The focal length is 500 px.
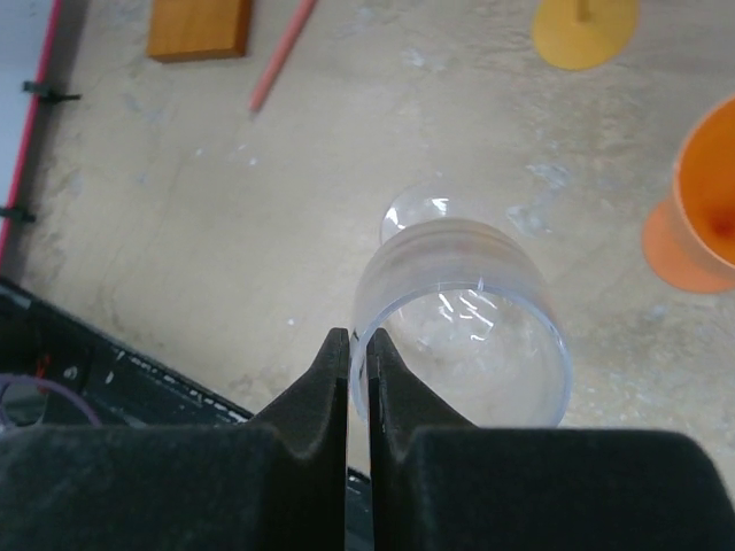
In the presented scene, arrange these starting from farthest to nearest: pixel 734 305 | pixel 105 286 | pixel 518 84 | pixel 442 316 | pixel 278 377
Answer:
pixel 105 286, pixel 278 377, pixel 518 84, pixel 734 305, pixel 442 316

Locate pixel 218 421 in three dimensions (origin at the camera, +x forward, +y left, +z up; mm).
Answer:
(487, 147, -144)

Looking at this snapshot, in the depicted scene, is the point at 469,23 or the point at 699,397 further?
the point at 469,23

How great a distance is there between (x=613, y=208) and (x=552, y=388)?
0.267m

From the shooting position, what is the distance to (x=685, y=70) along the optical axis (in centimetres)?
35.5

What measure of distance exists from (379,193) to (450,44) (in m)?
0.139

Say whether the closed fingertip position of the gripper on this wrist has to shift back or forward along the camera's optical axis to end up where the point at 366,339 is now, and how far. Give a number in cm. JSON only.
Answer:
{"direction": "back", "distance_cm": 2.2}

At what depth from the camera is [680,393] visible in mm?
342

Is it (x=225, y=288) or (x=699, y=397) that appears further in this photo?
(x=225, y=288)

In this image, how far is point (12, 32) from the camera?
0.572 metres

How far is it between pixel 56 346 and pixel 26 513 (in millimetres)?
652

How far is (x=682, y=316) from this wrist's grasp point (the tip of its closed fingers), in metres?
0.295

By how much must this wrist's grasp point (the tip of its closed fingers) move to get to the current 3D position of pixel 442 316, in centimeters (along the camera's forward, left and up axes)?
(1.9, -2.8, 0.4)

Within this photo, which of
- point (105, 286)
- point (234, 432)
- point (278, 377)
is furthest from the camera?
point (105, 286)

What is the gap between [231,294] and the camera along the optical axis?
1.630ft

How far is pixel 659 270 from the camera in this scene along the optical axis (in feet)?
1.152

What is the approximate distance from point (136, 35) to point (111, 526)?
0.669 meters

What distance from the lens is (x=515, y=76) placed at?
0.402m

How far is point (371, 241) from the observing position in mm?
441

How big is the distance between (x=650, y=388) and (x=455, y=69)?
292mm

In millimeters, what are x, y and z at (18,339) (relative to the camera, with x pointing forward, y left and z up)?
(553, 393, -72)

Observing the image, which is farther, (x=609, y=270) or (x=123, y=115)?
(x=123, y=115)

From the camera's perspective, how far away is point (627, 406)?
1.160 feet

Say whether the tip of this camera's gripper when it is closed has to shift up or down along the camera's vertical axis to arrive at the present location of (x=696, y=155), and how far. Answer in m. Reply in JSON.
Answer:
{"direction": "up", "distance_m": 0.071}

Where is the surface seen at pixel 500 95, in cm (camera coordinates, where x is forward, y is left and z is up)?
(40.6, -10.7, 14.5)

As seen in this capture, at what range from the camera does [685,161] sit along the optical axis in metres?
0.211
